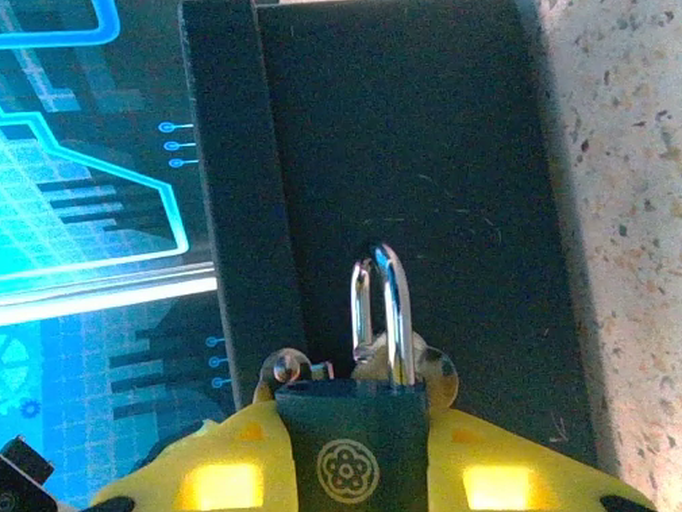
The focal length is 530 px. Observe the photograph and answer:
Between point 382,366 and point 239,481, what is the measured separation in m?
0.04

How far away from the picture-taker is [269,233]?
10.9 cm

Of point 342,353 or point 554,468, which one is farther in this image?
point 342,353

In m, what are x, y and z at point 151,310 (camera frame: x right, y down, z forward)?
(-0.338, 0.096, 0.957)

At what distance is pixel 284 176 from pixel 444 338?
0.160 feet

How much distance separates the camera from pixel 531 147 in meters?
0.12

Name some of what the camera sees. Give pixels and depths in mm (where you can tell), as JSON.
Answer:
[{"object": "padlock", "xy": [355, 480], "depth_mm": 80}, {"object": "silver shackle", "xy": [378, 304]}]

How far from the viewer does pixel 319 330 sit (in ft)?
0.36

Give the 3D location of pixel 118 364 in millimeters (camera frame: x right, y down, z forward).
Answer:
(-379, 184, 914)

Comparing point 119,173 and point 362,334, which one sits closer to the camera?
point 362,334

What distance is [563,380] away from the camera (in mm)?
121

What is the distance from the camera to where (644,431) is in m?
0.11

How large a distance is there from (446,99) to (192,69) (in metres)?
0.06

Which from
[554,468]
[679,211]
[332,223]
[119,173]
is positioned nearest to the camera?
[554,468]

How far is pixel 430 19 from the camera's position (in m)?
0.12

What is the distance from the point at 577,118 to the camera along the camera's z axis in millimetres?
113

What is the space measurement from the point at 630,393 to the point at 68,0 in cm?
49.9

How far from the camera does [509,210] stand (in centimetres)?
12.1
